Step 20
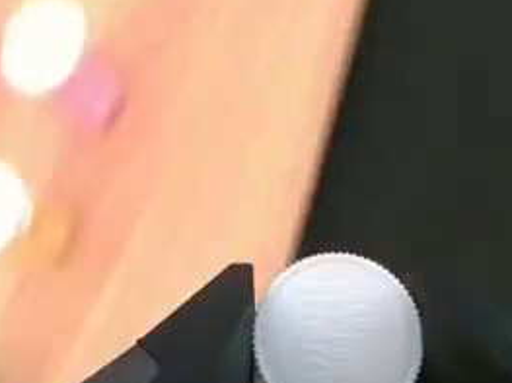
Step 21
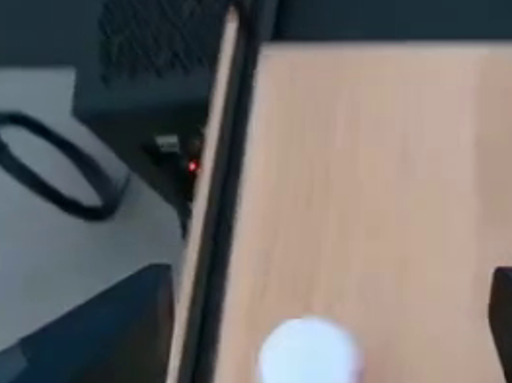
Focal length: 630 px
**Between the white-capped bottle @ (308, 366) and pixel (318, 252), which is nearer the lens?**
white-capped bottle @ (308, 366)

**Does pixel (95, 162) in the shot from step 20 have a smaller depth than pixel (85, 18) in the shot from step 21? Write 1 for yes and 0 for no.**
1

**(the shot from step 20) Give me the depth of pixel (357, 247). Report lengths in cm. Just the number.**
29.8

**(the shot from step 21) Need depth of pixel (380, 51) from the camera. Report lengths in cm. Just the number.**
26.8

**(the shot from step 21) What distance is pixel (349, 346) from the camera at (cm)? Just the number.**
17.1

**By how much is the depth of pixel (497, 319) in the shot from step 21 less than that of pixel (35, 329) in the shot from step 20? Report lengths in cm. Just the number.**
14.8

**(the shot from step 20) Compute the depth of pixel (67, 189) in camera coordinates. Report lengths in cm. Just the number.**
26.2

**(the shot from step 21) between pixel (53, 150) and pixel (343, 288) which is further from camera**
pixel (53, 150)

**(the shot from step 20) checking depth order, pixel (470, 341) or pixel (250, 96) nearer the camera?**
pixel (470, 341)

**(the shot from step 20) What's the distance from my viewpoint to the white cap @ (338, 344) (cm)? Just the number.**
9.7

